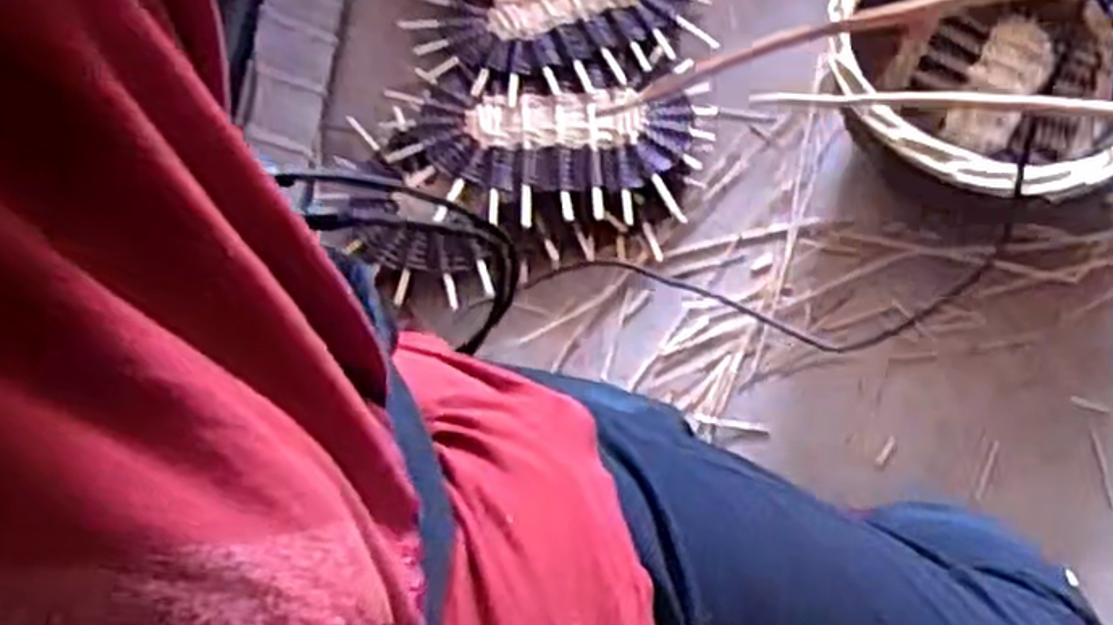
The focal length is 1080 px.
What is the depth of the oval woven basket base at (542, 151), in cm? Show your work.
Edges: (382, 155), (699, 168)
Actual size: about 30.3 cm
Apparent size = sqrt((699 - 382)^2 + (168 - 155)^2) = 317 px
Distance from the camera = focal length * actual size / apparent size = 1080 * 30.3 / 317 = 103.2 cm
